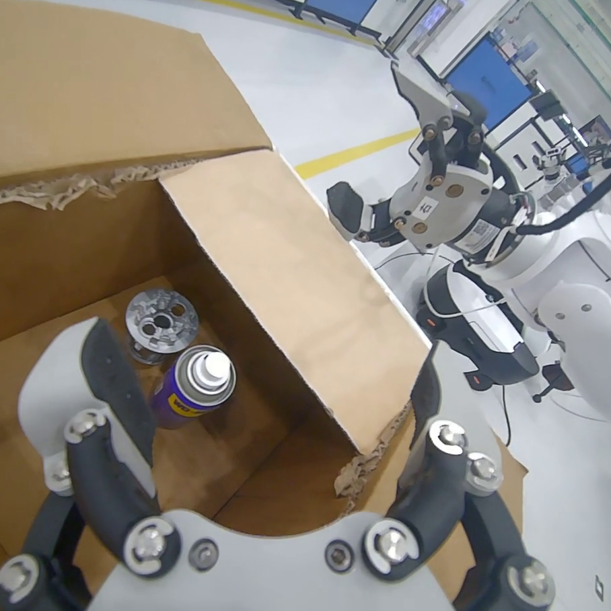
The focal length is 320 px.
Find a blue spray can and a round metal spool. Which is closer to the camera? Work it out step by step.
Blue spray can: at (197, 388), depth ≈ 21.1 cm
Round metal spool: at (161, 317), depth ≈ 26.8 cm
Comparison: 21.1 < 26.8
Closer to the camera: blue spray can
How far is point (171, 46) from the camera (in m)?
0.24
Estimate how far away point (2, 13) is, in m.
0.17
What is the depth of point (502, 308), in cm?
173.6
